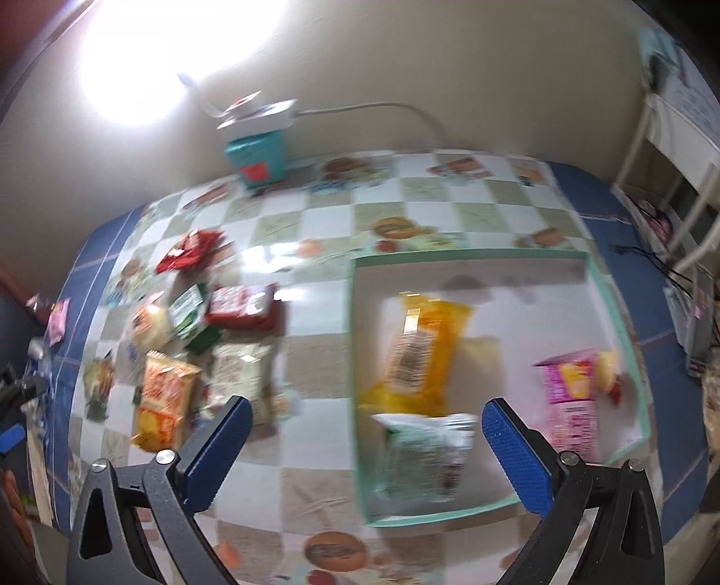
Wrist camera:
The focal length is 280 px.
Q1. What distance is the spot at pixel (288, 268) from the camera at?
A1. around 298 millimeters

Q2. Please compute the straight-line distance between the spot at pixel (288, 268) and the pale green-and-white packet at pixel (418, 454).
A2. around 231 millimeters

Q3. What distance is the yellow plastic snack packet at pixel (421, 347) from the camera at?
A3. around 196 millimeters

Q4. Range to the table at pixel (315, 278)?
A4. around 288 millimeters

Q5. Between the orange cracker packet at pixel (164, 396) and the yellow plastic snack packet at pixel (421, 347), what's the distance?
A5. around 234 millimeters

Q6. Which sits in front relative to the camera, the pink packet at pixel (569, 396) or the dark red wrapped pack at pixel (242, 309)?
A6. the pink packet

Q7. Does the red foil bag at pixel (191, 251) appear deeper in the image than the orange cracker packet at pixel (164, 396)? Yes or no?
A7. yes

